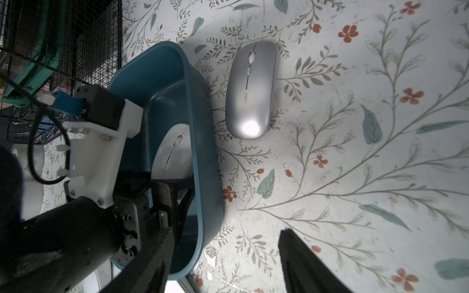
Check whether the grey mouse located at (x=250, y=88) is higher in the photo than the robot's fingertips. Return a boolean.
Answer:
True.
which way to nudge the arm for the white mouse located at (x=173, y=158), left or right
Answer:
Left.
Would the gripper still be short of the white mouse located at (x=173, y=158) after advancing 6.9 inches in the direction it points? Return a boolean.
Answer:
False
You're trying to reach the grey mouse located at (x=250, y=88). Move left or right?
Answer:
Right.
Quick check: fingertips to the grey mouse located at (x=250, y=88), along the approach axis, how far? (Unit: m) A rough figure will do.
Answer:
About 0.13 metres.
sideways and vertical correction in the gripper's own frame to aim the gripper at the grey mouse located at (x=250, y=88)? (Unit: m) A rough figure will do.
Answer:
0.02 metres to the right; 0.06 metres up.
